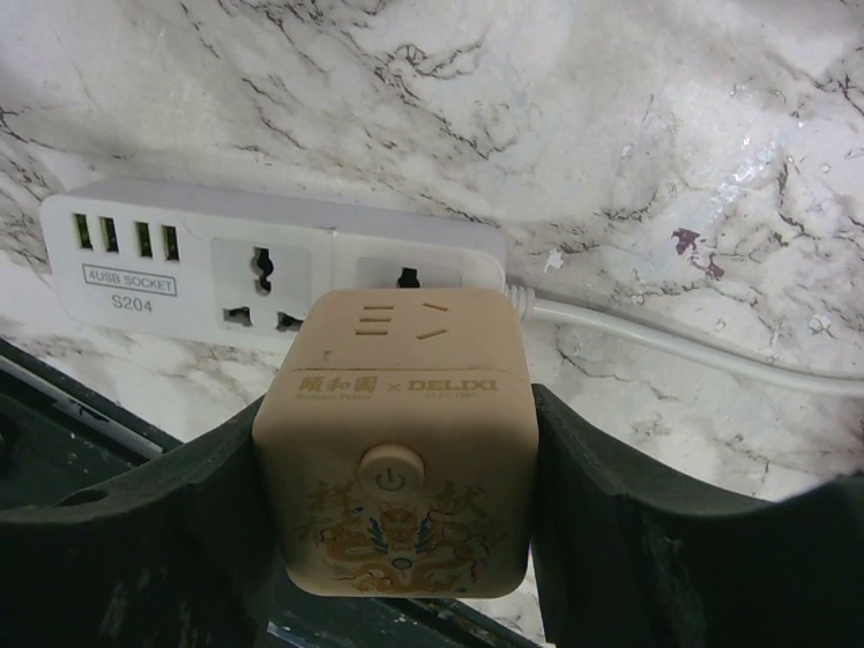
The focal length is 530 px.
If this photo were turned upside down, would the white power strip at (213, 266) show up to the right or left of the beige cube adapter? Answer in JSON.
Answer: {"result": "right"}
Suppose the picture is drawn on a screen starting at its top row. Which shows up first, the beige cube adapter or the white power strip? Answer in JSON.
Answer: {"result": "the white power strip"}
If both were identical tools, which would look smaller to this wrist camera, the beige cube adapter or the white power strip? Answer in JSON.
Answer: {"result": "the white power strip"}
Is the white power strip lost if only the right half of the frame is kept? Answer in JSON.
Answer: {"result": "yes"}
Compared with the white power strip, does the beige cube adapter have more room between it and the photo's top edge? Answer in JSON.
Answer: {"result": "yes"}
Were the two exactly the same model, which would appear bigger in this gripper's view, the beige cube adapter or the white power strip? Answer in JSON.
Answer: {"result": "the beige cube adapter"}
